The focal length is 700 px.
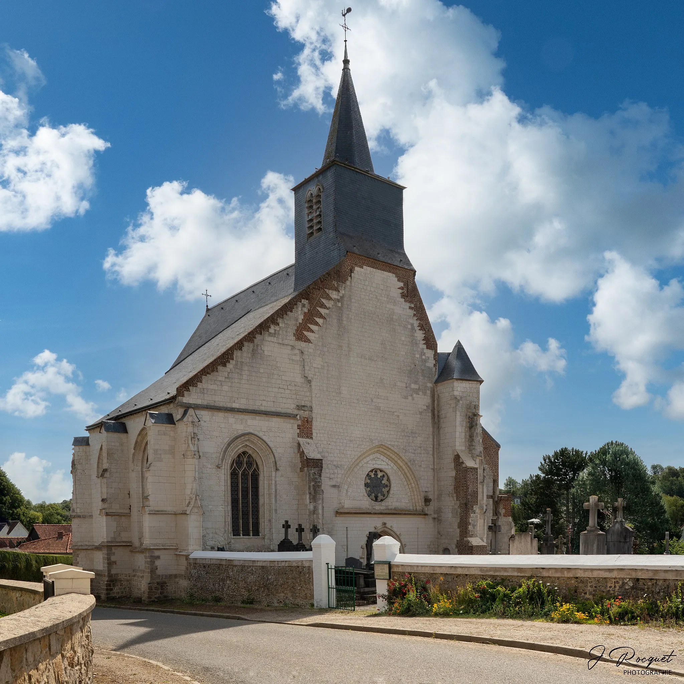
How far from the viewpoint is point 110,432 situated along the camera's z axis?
23.2 m

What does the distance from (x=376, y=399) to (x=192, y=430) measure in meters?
7.60

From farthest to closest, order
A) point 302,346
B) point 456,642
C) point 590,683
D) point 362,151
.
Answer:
point 362,151
point 302,346
point 456,642
point 590,683

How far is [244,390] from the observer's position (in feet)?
72.0

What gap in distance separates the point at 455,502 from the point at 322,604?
11.5 m

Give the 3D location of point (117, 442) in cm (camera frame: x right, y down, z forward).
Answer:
(-747, 336, 2339)

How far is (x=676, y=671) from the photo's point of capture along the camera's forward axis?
294 inches

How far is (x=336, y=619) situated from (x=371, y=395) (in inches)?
500

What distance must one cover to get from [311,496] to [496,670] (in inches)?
566

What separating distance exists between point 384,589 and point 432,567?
1255 mm

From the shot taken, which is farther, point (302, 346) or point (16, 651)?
point (302, 346)

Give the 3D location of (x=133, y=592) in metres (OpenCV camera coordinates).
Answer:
(-6.38, 7.67, 21.50)

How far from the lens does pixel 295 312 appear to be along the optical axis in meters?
23.8

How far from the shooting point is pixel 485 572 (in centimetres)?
1259

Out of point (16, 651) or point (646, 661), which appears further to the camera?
point (646, 661)

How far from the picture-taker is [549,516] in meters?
32.4

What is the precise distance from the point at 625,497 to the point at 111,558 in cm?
3250

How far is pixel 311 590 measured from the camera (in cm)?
1508

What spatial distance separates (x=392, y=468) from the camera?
2564cm

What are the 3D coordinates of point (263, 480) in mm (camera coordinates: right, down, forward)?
(-2484, 4362, 22172)

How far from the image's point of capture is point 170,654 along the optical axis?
10.3 metres

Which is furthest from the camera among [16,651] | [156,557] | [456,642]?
[156,557]

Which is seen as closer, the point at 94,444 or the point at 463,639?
the point at 463,639
